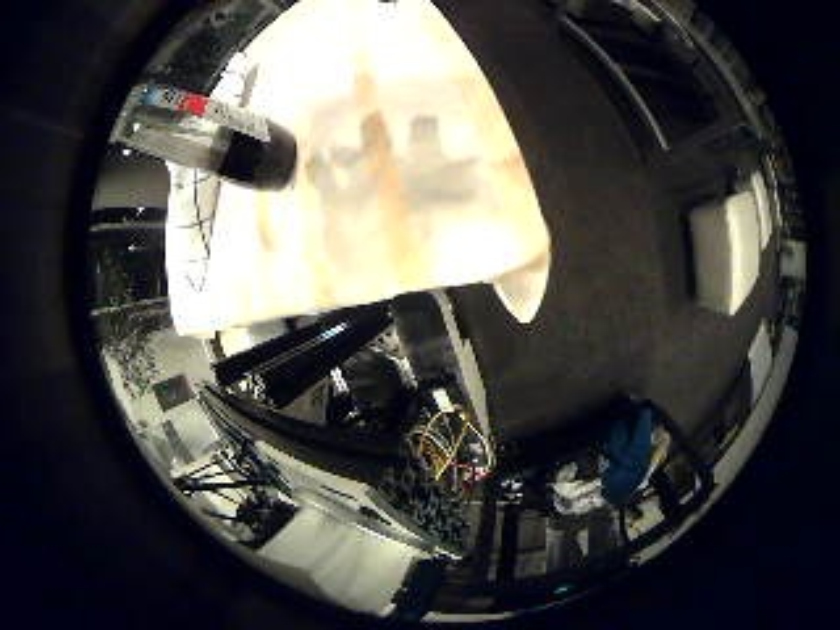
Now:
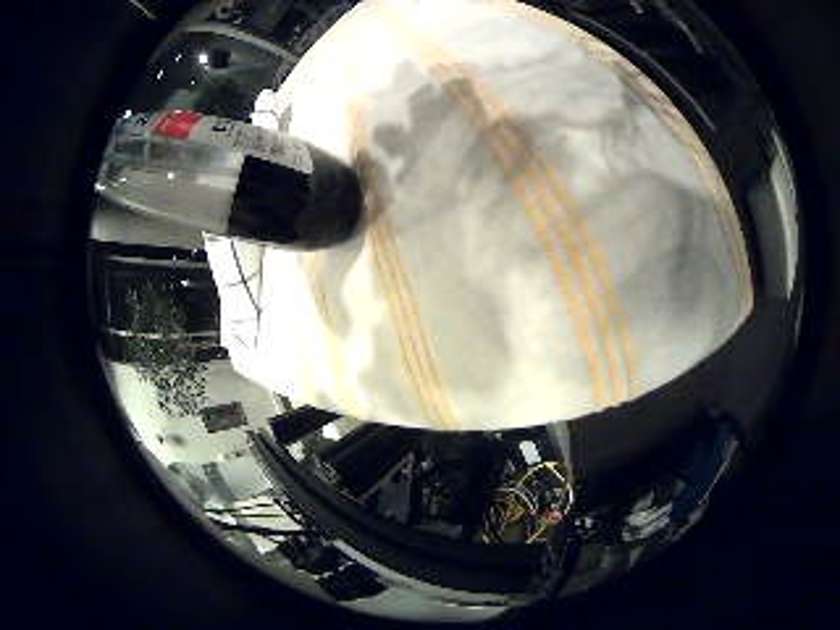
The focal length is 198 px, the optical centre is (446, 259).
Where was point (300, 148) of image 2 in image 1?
[263, 124]
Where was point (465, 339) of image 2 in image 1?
[340, 244]
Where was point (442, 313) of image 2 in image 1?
[330, 229]
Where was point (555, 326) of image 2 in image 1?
[384, 235]
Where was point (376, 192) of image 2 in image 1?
[306, 157]
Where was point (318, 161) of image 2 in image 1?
[273, 135]
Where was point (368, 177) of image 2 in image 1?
[303, 146]
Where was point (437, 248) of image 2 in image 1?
[332, 191]
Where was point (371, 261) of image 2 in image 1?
[297, 200]
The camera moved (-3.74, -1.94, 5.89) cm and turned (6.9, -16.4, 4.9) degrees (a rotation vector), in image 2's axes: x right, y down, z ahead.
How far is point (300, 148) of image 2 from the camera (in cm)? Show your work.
Same point in image 1: (263, 124)
Lens distortion: too large to triangulate
Depth ≈ 6.6 cm
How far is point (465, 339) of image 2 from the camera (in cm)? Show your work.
Same point in image 1: (340, 244)
Lens distortion: small
With the camera's turn undone = (340, 244) rotated by (-6.9, 16.4, -4.9) degrees = (405, 274)
Parallax in y = 274 - 339 = -65 px
Pixels from centre = 274 - 259 = 15 px
Depth = (focal length * move down - pixels from centre * move ahead) / parallax = (198 * (-1.94) - 15 * 5.89) / (-65) = (-384.12 - 88.35) / (-65) = -472.47 / (-65) = 7.3 cm
